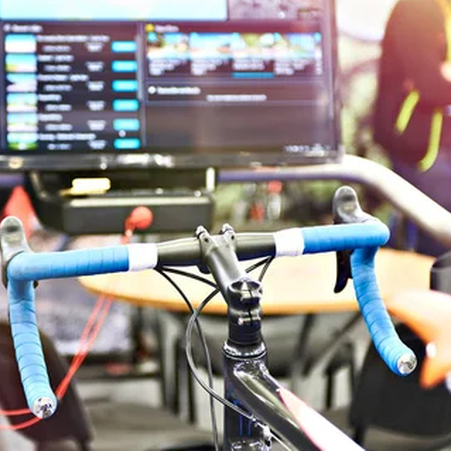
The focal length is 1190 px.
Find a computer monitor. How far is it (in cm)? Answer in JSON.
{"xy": [120, 44], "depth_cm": 153.3}
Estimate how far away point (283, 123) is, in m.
1.56
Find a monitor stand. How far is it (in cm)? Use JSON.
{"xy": [120, 198], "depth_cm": 150.4}
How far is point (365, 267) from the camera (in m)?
1.21
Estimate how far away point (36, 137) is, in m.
1.53
